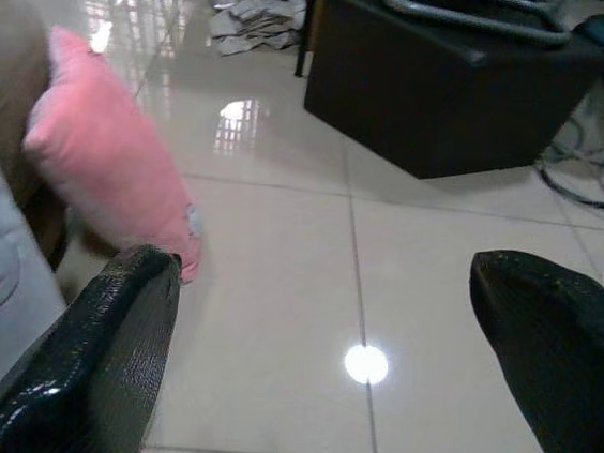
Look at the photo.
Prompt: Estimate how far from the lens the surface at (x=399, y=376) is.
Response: 0.708 m.

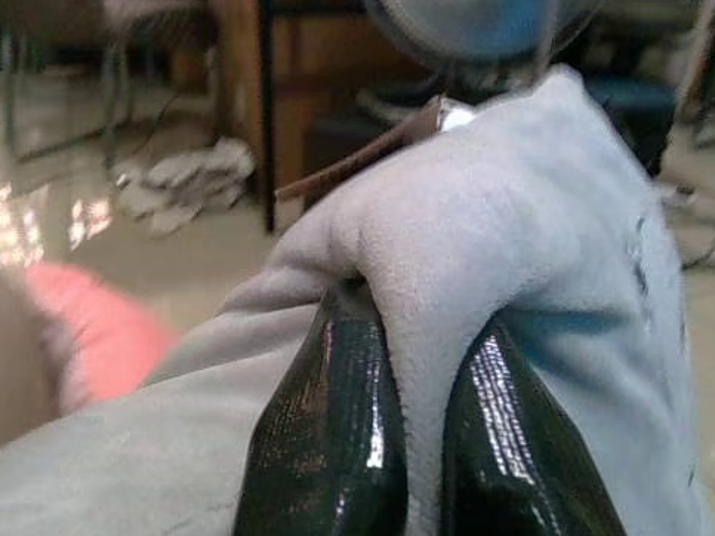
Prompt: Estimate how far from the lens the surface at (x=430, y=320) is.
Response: 0.069 m.

